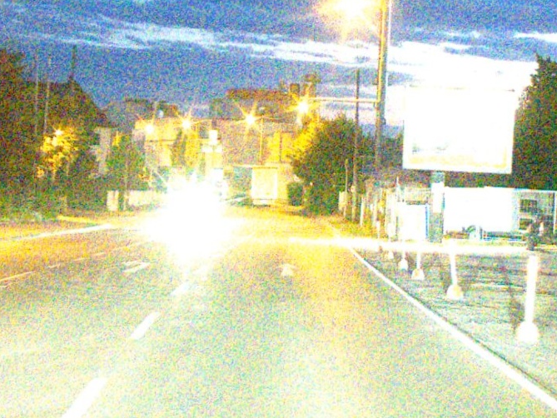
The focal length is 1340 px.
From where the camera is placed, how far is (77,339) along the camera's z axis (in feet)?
44.7

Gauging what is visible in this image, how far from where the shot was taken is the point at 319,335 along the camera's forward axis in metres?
14.1

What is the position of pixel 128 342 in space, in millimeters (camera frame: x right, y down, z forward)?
(-1471, 1248, 13187)

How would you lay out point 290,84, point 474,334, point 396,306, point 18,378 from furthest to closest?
point 290,84, point 396,306, point 474,334, point 18,378

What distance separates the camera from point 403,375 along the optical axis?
37.5 ft

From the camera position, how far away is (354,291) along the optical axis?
828 inches

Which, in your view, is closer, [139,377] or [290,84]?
[139,377]

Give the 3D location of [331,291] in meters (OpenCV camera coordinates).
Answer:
(0.84, 1.23, 21.13)

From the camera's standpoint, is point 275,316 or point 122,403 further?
point 275,316

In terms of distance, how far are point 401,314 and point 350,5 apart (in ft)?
154

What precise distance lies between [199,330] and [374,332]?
76.9 inches

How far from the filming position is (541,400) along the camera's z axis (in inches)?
401

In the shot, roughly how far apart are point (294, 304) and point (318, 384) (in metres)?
7.61

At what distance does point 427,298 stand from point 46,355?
31.0ft

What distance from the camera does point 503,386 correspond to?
1080 cm

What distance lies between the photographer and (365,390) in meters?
10.5

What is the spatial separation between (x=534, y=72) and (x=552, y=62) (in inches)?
72.1

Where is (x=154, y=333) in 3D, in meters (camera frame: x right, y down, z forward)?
(-1.30, 1.24, 14.08)

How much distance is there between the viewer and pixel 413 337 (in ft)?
47.3

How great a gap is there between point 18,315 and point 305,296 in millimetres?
5104

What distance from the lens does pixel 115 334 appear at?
45.9 ft

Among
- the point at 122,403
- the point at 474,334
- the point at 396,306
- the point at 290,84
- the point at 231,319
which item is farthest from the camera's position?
the point at 290,84

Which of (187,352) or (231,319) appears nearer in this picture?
(187,352)
